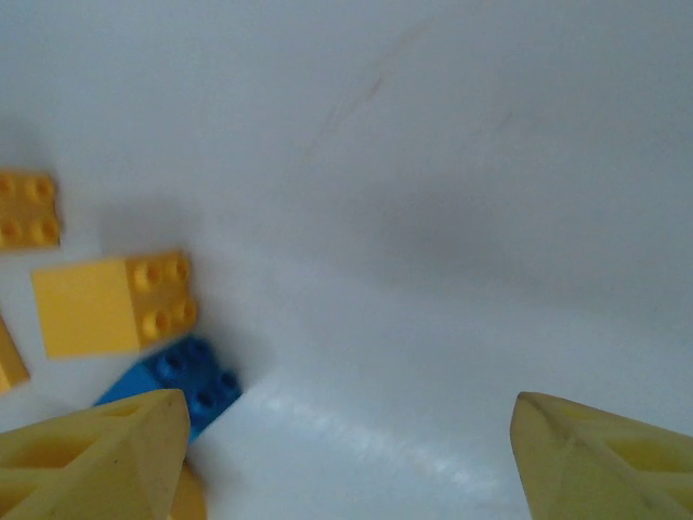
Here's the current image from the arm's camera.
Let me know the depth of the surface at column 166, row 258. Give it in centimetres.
Around 15 centimetres.
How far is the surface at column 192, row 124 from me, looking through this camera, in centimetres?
16 centimetres, roughly.
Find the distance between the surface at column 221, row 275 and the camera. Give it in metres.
The surface at column 221, row 275 sits about 0.16 metres away.
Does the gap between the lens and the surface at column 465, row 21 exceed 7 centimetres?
yes
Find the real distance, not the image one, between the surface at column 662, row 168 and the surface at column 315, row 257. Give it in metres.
Best guess: 0.11 metres.
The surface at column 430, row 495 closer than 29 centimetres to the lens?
yes
